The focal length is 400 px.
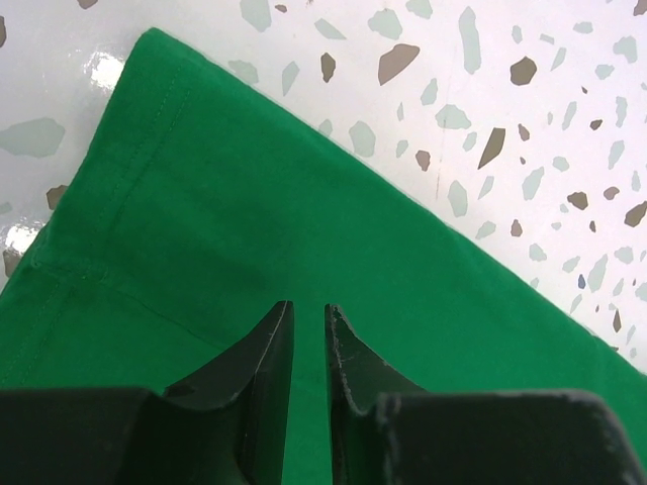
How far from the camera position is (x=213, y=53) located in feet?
0.538

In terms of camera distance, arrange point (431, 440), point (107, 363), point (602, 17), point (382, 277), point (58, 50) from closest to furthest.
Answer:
1. point (431, 440)
2. point (58, 50)
3. point (107, 363)
4. point (382, 277)
5. point (602, 17)

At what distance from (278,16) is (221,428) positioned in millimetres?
174

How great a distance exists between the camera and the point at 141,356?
0.567ft

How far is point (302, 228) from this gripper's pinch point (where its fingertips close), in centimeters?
5.2

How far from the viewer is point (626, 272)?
0.913 feet

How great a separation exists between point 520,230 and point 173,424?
0.240m

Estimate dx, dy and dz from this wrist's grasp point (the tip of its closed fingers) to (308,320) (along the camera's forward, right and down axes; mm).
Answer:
(49, -2, 13)

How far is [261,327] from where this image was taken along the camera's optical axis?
113 millimetres

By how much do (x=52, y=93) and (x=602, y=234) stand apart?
315 mm

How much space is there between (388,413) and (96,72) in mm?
173

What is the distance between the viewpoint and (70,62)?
148 mm

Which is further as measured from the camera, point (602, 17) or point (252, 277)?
point (602, 17)

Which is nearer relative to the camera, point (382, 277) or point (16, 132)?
point (16, 132)

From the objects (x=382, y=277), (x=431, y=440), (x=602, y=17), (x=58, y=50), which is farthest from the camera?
(x=602, y=17)

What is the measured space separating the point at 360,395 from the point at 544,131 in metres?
0.223

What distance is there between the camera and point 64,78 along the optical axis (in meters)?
0.148

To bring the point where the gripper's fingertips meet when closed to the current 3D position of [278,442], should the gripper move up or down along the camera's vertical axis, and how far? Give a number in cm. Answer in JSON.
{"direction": "down", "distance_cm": 2.5}

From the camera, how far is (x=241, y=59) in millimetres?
168

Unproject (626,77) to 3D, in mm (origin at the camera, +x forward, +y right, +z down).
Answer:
(245, 186, -106)

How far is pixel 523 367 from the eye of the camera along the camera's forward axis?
0.255m

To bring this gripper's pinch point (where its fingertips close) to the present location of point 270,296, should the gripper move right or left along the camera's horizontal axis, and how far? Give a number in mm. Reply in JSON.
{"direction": "left", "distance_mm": 21}

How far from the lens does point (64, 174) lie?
15.4 cm

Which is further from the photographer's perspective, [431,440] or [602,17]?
[602,17]

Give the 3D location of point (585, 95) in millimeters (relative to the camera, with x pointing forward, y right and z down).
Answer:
(236, 155, -91)

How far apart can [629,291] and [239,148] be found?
0.291 m

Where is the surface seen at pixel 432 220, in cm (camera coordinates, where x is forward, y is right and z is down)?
(21.0, 5.4, -1.3)
